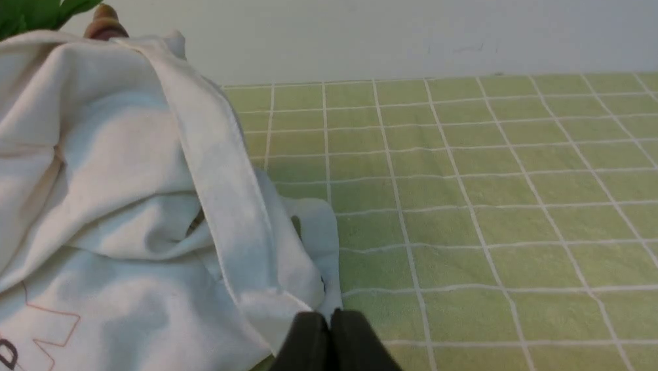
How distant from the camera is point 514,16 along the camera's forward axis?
0.544 metres

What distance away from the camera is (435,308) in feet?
1.121

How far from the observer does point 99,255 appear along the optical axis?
270mm

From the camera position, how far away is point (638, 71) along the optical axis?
579mm

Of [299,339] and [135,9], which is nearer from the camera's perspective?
[299,339]

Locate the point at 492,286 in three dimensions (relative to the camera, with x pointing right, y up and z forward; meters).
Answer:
(0.097, -0.060, 0.355)

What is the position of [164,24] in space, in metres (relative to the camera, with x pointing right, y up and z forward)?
(-0.149, 0.146, 0.542)

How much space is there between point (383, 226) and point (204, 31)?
0.268 meters

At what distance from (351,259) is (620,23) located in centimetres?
35.7

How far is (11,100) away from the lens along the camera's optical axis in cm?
24.2

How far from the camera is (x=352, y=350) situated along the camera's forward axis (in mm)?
96

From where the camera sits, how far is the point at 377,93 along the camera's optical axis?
567 millimetres

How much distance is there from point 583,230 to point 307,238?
182 mm

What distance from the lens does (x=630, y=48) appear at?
0.564 metres

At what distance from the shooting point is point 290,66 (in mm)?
572

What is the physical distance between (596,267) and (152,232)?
26.4 centimetres

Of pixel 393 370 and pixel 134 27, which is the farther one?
pixel 134 27

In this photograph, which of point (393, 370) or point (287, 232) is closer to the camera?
point (393, 370)

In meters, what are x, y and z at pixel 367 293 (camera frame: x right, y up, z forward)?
(0.023, -0.064, 0.352)

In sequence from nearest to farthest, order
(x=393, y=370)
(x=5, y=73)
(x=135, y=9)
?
(x=393, y=370), (x=5, y=73), (x=135, y=9)

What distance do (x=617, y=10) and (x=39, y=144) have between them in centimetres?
49.6

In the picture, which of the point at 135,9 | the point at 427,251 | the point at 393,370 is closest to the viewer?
the point at 393,370

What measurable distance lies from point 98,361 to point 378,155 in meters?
0.280
